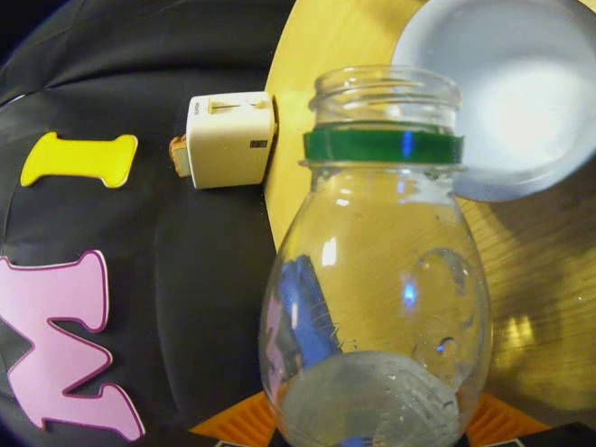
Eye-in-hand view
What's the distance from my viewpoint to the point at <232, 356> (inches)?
15.8 inches
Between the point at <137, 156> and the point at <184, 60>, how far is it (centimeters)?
25.3 centimeters
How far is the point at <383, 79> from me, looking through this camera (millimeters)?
63 millimeters
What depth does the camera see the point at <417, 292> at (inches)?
2.4 inches
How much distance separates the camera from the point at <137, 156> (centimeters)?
49.8 centimeters
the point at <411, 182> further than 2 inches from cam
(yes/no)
yes
